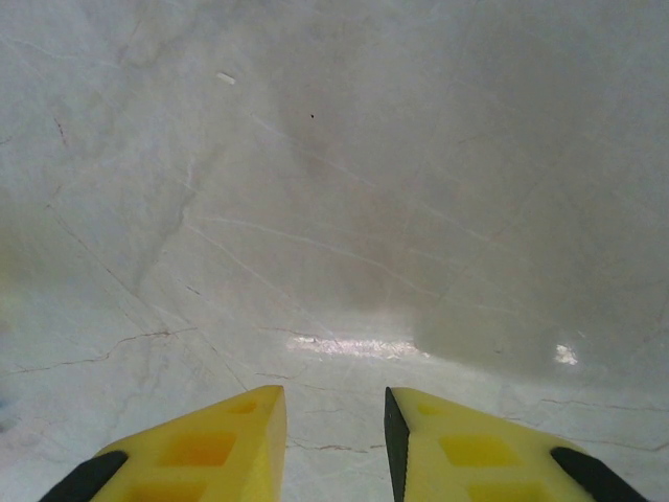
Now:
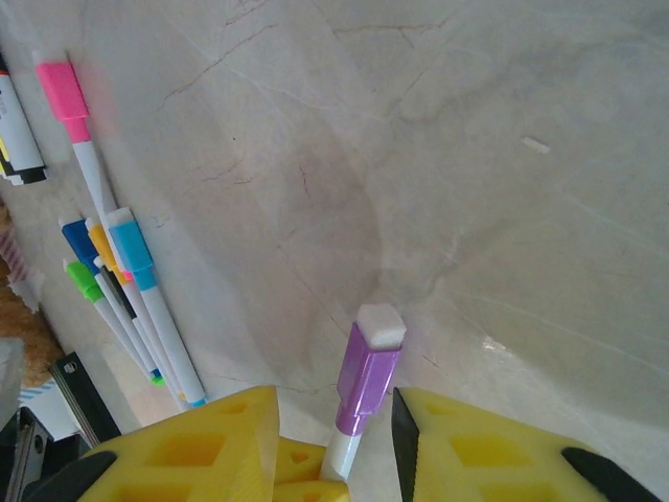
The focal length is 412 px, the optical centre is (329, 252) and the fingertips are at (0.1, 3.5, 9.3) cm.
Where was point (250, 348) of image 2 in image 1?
[38, 328]
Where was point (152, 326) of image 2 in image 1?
out of view
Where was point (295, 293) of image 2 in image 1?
[71, 252]
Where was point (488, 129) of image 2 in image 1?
[193, 67]
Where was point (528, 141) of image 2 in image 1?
[221, 75]
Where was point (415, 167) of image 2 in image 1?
[149, 107]
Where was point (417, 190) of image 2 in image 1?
[154, 129]
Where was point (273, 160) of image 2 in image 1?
[29, 114]
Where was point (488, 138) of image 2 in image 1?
[195, 75]
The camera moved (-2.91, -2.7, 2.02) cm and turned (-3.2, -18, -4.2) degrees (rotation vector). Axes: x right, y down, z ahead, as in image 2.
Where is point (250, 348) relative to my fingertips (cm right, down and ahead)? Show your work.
In image 1: (38, 328)
Lens distortion: small
Without the rotation = (38, 328) rotated by (3.2, 18, 4.2) degrees = (199, 281)
Shift in y = 281 − 348 = -67 px
Pixels from centre = 281 − 252 = 29 px
Depth = (focal length × move down − pixels from centre × move ahead) / shift = (412 × (-2.7) − 29 × 2.02) / (-67) = (-1112.4 − 58.58) / (-67) = -1170.98 / (-67) = 17.5 cm
Right of the camera = (x − centre x) × depth / focal length = (250 − 329) × 17.5 / 412 = -3.4 cm
Down from the camera = (y − centre y) × depth / focal length = (348 − 252) × 17.5 / 412 = 4.1 cm
Offset = (right, down, depth) − fingertips = (-3.4, 4.1, 17.5) − (0.1, 3.5, 9.3) = (-3.5, 0.6, 8.2) cm
Is that point where the fingertips would close? no
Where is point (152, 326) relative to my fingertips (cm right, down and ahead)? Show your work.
In image 1: out of view, so can't triangulate
Estimated depth ≈ 22.4 cm
Right of the camera = (x − centre x) × depth / focal length = (152 − 329) × 22.4 / 412 = -9.6 cm
Down from the camera = (y − centre y) × depth / focal length = (326 − 252) × 22.4 / 412 = 4.0 cm
Offset = (right, down, depth) − fingertips = (-9.6, 4.0, 22.4) − (0.1, 3.5, 9.3) = (-9.7, 0.5, 13.1) cm
Is that point where the fingertips would close? no
